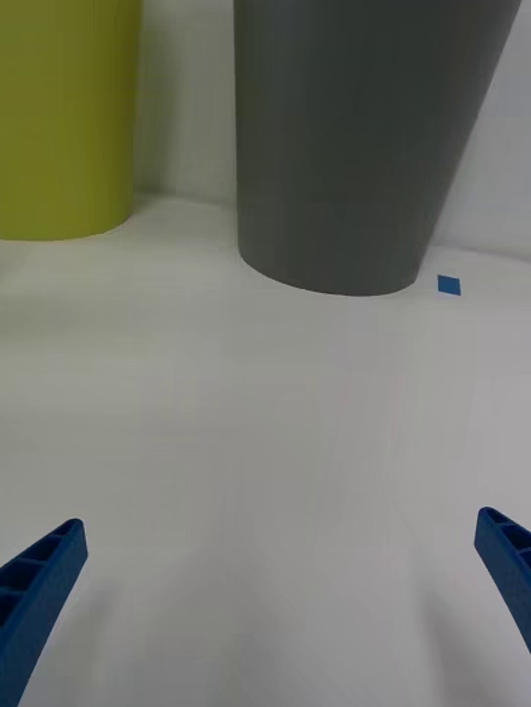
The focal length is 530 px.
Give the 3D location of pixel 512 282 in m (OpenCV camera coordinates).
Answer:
(0.223, -0.064, 0.470)

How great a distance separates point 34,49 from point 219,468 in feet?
1.02

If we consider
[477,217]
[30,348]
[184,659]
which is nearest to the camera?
[184,659]

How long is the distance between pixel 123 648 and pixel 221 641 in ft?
0.10

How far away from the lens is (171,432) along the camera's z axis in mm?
250

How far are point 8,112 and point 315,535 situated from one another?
0.35 metres

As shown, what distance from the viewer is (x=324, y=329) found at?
35.4 centimetres

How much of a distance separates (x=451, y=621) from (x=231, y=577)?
0.259 feet

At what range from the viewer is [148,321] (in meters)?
0.34

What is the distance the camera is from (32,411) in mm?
251

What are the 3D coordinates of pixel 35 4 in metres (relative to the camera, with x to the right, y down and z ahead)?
(-0.145, -0.221, 0.346)

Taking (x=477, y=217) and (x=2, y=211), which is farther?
(x=477, y=217)

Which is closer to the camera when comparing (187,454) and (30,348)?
(187,454)

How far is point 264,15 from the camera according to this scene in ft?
1.08

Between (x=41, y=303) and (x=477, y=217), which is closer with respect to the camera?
(x=41, y=303)

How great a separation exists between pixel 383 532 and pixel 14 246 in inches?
13.88

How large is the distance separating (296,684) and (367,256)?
296 mm

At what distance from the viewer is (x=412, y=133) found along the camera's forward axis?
13.36 inches

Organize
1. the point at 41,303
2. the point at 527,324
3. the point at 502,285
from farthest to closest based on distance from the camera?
the point at 502,285
the point at 527,324
the point at 41,303

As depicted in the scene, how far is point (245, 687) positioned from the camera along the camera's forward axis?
0.15m

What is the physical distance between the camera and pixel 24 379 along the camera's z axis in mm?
272

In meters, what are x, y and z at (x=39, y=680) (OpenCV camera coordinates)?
(-0.066, 0.095, 0.150)

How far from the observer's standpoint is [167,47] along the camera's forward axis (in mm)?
499
